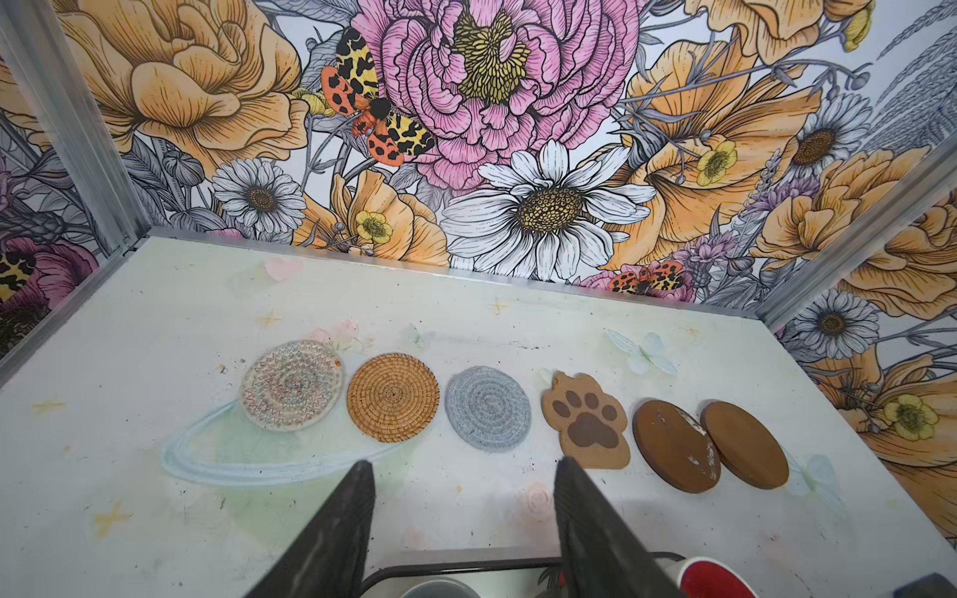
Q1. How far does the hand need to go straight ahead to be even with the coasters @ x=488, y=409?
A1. 24.7 cm

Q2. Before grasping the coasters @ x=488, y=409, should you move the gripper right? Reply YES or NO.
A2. YES

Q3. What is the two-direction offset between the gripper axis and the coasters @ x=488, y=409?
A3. 3.1 cm right and 22.3 cm down

